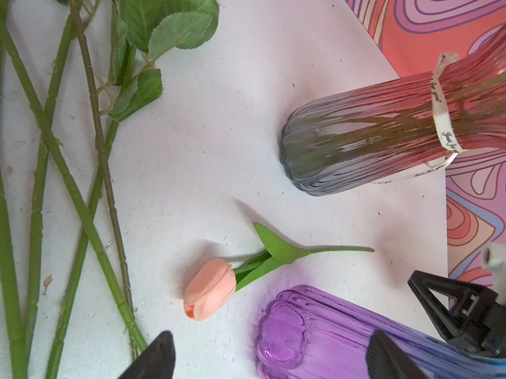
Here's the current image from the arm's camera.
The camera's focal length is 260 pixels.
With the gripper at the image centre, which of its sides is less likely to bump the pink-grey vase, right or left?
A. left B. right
A. left
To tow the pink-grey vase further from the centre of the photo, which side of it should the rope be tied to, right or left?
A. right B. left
A. right
